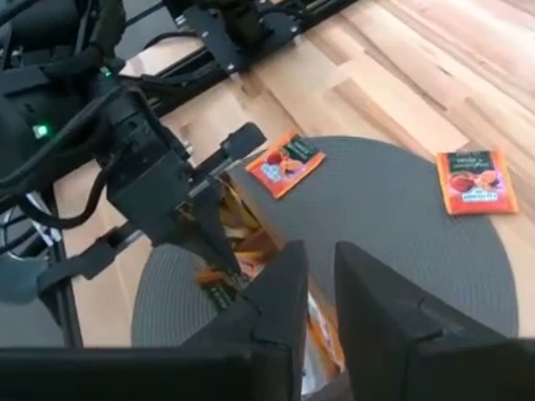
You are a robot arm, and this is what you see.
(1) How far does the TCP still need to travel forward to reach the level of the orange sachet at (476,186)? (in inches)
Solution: 11.6 in.
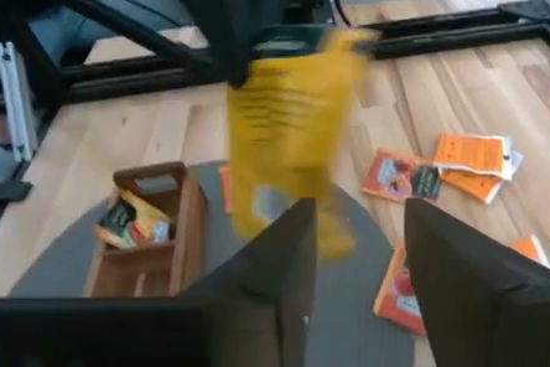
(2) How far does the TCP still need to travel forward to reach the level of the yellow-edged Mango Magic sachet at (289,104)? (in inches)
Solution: 1.0 in.
